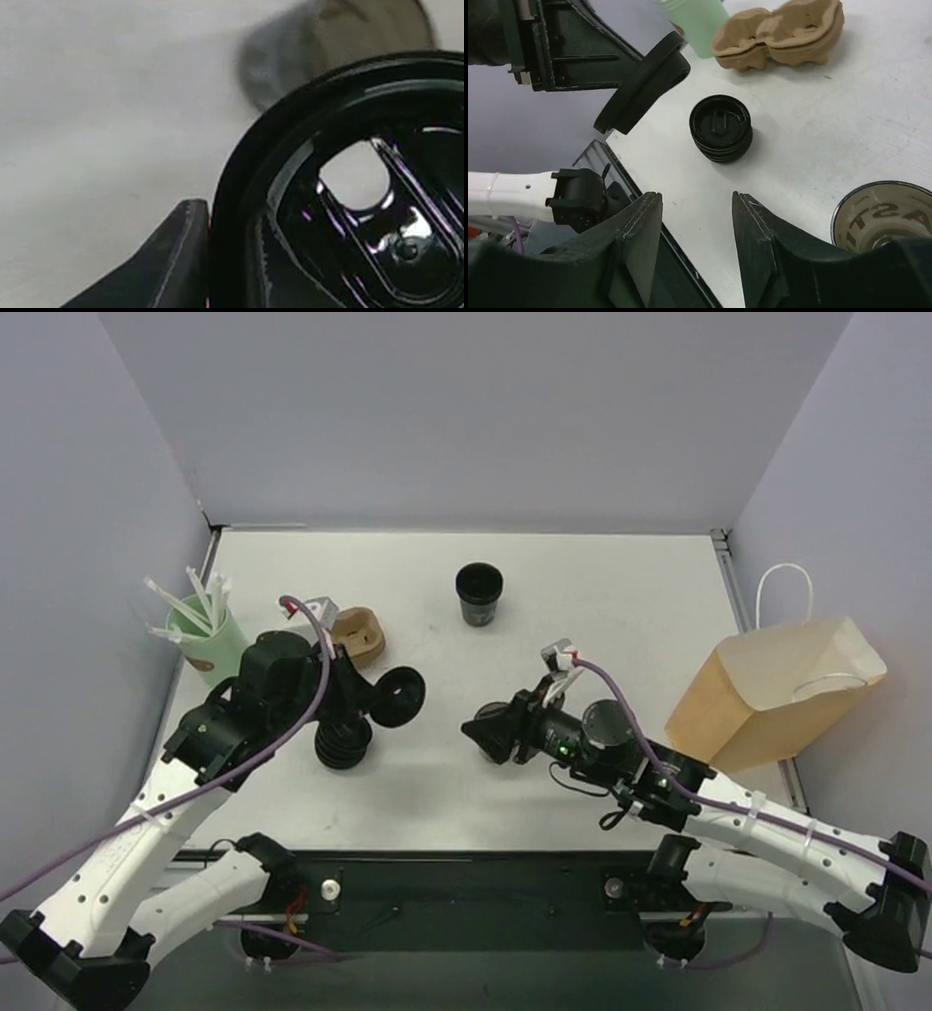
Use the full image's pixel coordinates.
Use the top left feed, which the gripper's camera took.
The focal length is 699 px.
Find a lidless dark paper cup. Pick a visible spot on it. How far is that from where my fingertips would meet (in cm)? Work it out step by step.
Where the fingertips would meet: at (226, 221), depth ≈ 14.9 cm
Lidless dark paper cup: at (340, 36), depth ≈ 37.0 cm
Ahead = object depth − fingertip depth = 37.0 − 14.9 = 22.1 cm
Right of the fingertips ≈ 5.3 cm
Down from the fingertips ≈ -7.3 cm
Distance = √(ahead² + right² + down²) = √(22.1² + 5.3² + (-7.3)²) = 23.9 cm
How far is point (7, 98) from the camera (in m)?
0.354
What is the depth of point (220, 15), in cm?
41.5
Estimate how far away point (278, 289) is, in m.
0.096
